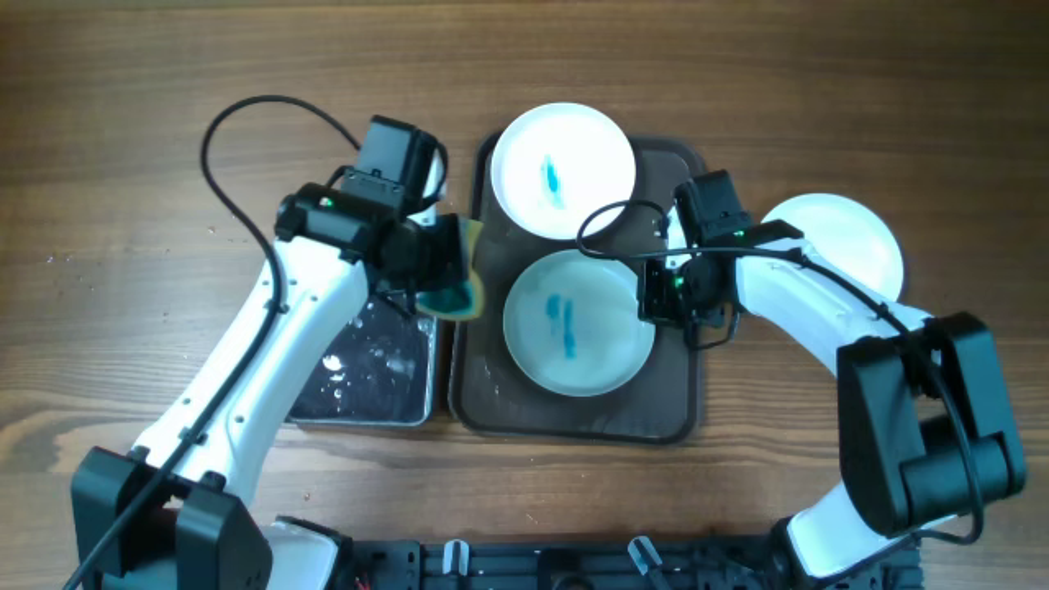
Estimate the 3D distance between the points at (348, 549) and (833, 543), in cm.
43.7
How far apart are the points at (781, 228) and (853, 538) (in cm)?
26.3
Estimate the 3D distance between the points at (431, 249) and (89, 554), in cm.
36.4
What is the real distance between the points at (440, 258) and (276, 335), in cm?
25.1
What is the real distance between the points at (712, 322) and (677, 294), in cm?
6.2
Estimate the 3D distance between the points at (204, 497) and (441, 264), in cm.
34.2
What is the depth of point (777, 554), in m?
0.704
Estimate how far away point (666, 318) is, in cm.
81.9
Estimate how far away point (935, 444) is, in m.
0.468
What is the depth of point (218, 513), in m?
0.399
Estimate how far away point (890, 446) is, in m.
0.457
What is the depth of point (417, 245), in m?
0.654
